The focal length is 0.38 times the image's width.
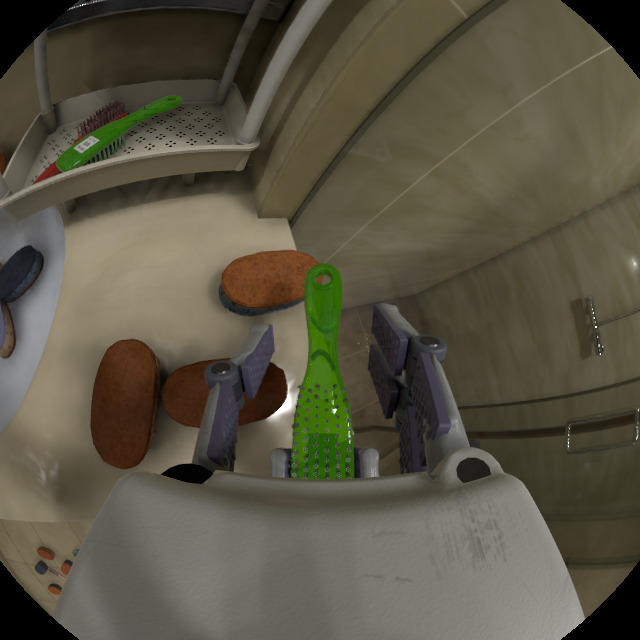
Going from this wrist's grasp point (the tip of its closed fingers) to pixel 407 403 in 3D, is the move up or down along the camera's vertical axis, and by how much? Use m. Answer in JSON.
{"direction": "down", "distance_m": 0.018}

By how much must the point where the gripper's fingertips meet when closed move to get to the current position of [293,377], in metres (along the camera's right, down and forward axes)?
(-0.031, 0.049, 0.140)

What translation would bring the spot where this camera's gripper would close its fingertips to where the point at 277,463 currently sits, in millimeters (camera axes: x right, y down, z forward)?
(-29, 75, 6)

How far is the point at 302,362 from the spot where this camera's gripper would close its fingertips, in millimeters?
156

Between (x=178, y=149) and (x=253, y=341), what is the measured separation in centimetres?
20.3

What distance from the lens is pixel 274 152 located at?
9.14 inches

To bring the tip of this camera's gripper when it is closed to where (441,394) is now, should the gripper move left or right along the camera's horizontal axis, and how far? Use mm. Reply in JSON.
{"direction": "right", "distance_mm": 33}

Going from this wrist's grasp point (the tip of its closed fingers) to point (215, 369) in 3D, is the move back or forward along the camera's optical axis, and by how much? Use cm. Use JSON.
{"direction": "back", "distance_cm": 3.7}

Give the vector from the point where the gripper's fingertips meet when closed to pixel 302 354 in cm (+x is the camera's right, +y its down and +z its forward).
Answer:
(-2.2, 2.4, 15.3)

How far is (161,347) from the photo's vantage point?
20.8cm

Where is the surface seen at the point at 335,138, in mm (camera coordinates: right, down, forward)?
(16, -185, 197)

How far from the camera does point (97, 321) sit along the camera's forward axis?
17.7 centimetres

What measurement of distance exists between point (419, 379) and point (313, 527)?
6.2 cm

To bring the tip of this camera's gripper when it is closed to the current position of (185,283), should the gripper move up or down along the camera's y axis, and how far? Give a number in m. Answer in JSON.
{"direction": "up", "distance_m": 0.058}

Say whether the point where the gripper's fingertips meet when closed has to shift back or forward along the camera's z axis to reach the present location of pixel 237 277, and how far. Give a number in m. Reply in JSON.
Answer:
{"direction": "forward", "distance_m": 0.098}

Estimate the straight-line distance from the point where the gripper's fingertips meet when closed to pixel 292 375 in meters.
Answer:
0.151

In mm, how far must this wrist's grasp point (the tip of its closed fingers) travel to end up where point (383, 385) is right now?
37

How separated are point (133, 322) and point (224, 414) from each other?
0.209 metres

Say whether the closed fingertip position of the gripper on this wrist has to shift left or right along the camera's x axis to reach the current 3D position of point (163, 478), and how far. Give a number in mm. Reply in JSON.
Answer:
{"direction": "left", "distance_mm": 31}

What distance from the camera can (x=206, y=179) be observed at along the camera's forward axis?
0.916 feet
